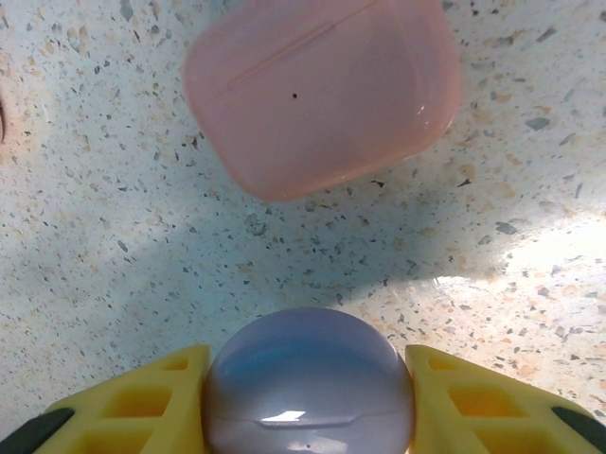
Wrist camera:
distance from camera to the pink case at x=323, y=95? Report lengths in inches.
The camera is 2.9 in from the pink case at x=323, y=95.
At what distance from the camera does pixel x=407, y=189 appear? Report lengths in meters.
Close to 0.098 m.
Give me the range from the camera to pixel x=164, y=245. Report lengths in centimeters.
Pixel x=164, y=245 sits about 14.0 cm away.
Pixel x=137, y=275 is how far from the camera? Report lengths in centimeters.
15.4 cm, roughly.
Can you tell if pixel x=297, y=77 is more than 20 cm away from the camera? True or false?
False.
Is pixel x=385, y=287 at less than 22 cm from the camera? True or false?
True.
